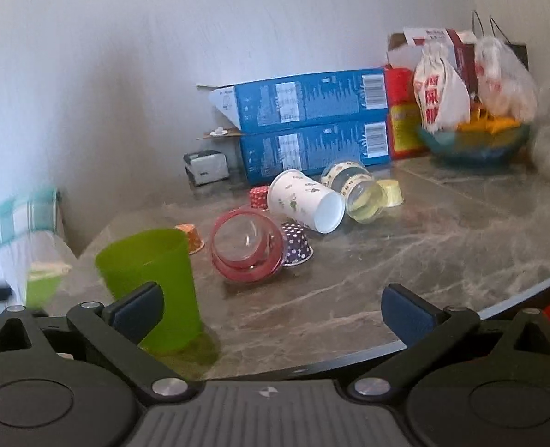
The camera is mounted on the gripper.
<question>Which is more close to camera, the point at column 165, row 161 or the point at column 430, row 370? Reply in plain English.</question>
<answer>Of the point at column 165, row 161 and the point at column 430, row 370, the shallower in depth is the point at column 430, row 370.</answer>
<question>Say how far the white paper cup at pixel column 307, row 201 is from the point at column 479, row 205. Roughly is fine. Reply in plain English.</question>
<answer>Measured in 3D, the distance from the white paper cup at pixel column 307, row 201 to the point at column 479, row 205 is 23 centimeters.</answer>
